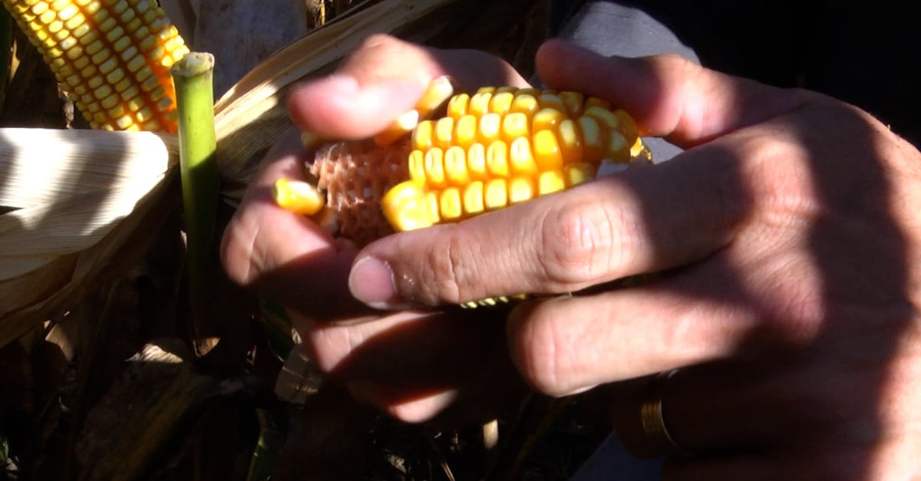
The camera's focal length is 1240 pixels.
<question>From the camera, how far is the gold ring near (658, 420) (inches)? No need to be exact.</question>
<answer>~13 in</answer>
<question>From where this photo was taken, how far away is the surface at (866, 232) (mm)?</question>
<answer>~303 mm</answer>
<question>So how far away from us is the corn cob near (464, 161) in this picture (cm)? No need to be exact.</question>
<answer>~33 cm</answer>
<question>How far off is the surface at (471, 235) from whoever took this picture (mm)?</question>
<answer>~300 mm</answer>
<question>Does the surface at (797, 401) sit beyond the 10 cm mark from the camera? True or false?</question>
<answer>true</answer>
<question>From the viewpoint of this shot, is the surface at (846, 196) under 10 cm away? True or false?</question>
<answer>false</answer>
